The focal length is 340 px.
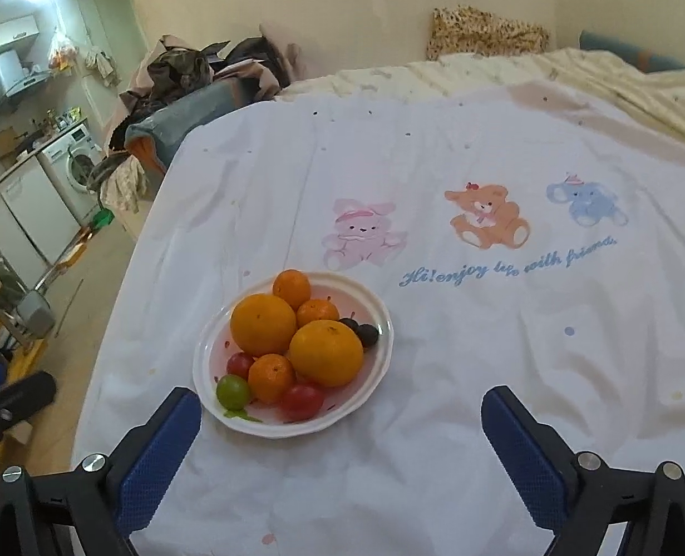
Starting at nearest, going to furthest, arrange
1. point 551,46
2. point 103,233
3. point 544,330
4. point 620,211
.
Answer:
point 544,330
point 620,211
point 551,46
point 103,233

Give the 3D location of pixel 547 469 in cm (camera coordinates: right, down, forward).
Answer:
(4.9, 4.5, 6.1)

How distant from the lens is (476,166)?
0.501 metres

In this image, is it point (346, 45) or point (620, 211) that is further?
point (346, 45)

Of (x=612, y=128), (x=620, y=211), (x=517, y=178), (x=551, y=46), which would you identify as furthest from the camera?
(x=551, y=46)

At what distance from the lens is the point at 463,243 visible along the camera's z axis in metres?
0.385

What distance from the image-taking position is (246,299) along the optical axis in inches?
12.71

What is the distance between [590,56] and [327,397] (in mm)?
1354

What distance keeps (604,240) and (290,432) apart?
398 millimetres

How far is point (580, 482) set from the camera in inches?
2.10

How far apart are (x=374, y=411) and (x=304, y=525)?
4.35 inches

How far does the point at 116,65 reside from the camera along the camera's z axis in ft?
7.223

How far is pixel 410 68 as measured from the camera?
3.316ft

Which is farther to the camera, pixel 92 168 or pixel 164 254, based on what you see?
pixel 92 168

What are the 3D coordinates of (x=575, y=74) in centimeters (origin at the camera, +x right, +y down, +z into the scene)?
(70.9, -63.3, 72.8)

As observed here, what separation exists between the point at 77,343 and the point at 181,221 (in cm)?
124.8

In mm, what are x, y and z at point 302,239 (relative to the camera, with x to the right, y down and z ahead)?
(-53, -51, 456)

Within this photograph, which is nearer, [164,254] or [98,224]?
[164,254]

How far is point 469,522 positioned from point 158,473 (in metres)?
0.198

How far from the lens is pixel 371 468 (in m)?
0.228

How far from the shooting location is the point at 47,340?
1.280 metres

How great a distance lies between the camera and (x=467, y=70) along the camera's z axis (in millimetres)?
928

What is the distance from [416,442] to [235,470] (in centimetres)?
15.0
